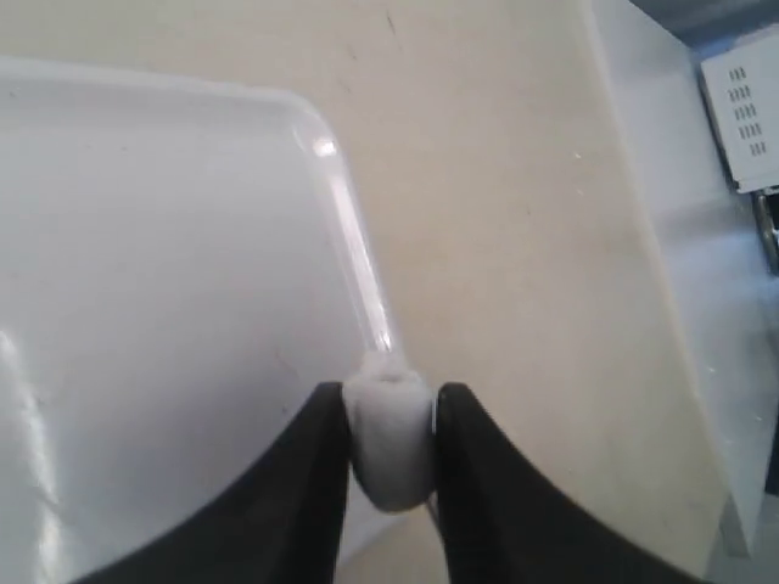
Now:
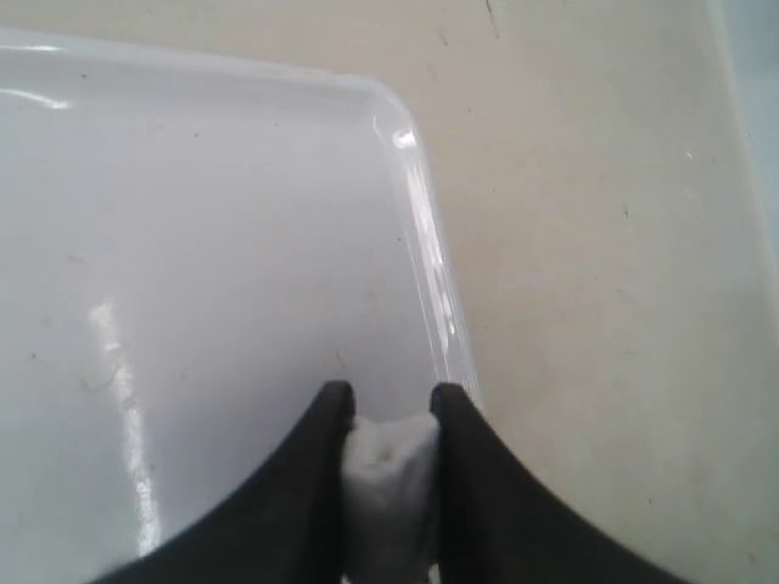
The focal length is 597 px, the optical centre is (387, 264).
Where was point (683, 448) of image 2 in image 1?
[594, 423]
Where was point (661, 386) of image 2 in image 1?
[570, 368]
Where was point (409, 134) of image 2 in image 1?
[330, 144]
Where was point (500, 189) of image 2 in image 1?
[416, 194]
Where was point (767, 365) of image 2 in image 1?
[657, 342]
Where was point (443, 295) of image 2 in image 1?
[374, 297]
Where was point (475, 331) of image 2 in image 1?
[405, 330]
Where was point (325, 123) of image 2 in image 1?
[249, 137]
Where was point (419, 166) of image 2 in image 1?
[341, 175]
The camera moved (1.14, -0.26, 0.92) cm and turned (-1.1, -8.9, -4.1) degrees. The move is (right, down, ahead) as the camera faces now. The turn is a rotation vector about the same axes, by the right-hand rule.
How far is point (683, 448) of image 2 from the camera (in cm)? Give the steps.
Same point in image 1: (594, 423)
Lens distortion: small
Corrected for the turn = (594, 423) rotated by (1.1, 8.9, 4.1) degrees = (690, 440)
Shift in y = 440 − 448 = -8 px, too small to triangulate
Estimated depth ≈ 44.0 cm
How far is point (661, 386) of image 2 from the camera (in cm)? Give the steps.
Same point in image 1: (570, 368)
Lens distortion: small
Corrected for the turn = (570, 368) rotated by (1.1, 8.9, 4.1) degrees = (668, 379)
Shift in x = 668 − 661 = 7 px, too small to triangulate
Estimated depth ≈ 43.5 cm
